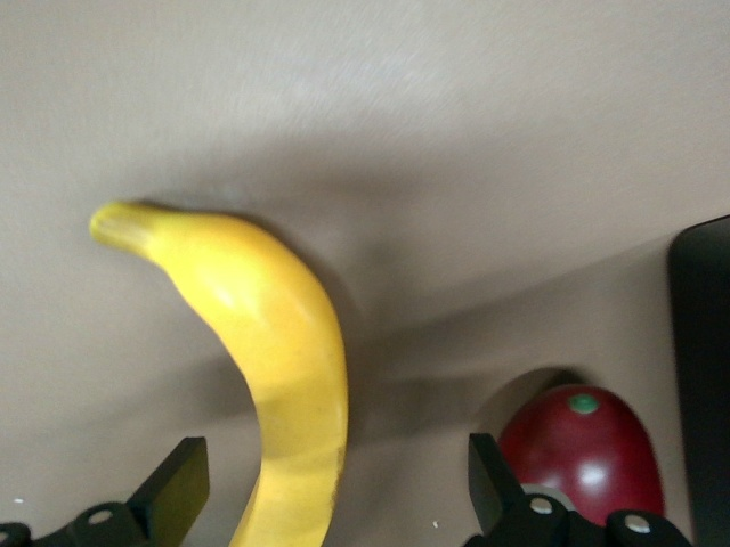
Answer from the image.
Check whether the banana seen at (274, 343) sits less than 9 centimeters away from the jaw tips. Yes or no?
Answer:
Yes
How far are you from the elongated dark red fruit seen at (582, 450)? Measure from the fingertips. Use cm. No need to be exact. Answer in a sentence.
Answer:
The elongated dark red fruit seen at (582, 450) lies roughly 9 centimeters from the fingertips.
